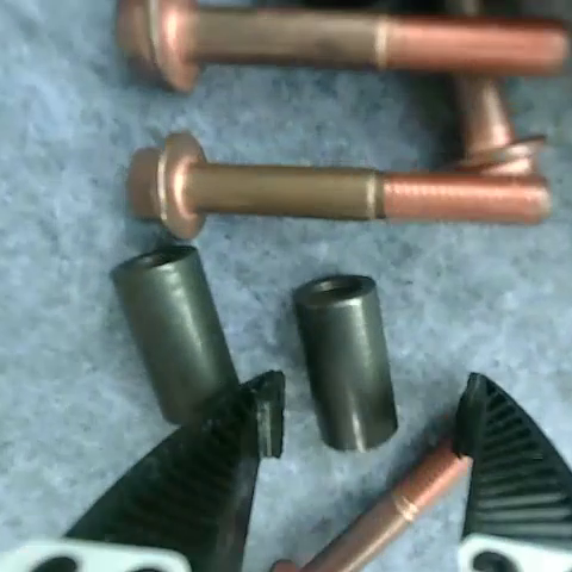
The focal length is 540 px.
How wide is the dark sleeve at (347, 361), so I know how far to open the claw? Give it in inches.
Looks like 0.7 inches.
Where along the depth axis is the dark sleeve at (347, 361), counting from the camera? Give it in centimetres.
Approximately 10.8 centimetres.
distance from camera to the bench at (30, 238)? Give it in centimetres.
Roughly 11.6 centimetres.
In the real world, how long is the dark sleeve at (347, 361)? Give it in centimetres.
It measures roughly 3.8 centimetres.
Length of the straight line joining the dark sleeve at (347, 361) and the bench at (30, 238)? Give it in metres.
The distance is about 0.073 metres.
